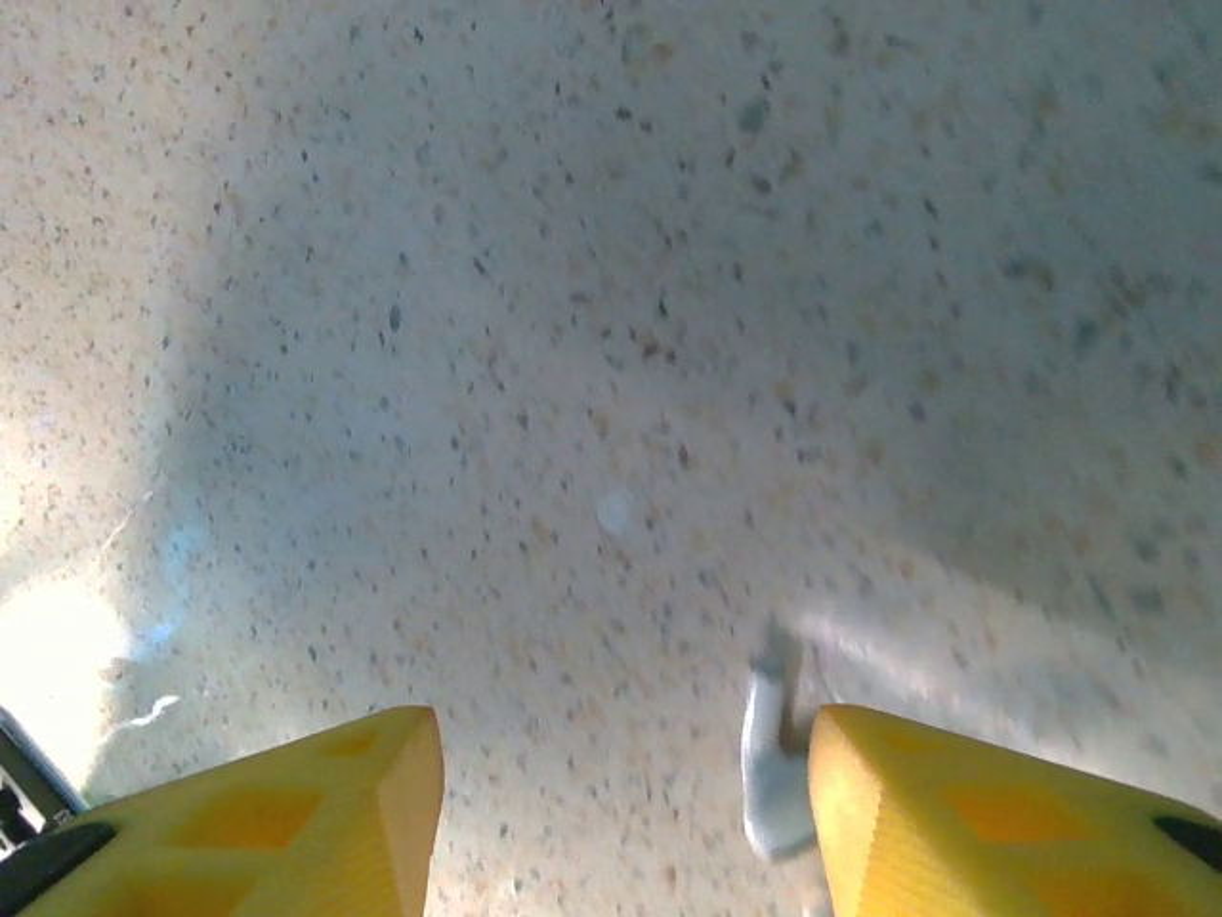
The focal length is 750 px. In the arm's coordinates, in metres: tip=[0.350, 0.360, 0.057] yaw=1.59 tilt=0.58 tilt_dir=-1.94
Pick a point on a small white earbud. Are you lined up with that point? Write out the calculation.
Small white earbud: at (774, 755)
Where the gripper would land: (757, 610)
Offset right in the picture ≈ 0.004 m
Offset up in the picture ≈ -0.028 m
Picture right, in the arm's axes = (cos(yaw), sin(yaw)) = (cos(1.59), sin(1.59)) = (-0.019, 1.000)
Picture up, in the arm's axes = (-sin(yaw), cos(yaw)) = (-1.000, -0.019)
Move = offset right × picture right + offset up × picture up = 0.004 × (-0.019, 1.000) + (-0.028) × (-1.000, -0.019) = (0.028, 0.005) m
Goal = tip + move = (0.350, 0.360) + (0.028, 0.005) = (0.378, 0.365) m
Distance to move = √(0.028² + 0.005²) = 0.028 m
Lined up (within 0.02 m)? 0.028 ≥ 0.02, so no
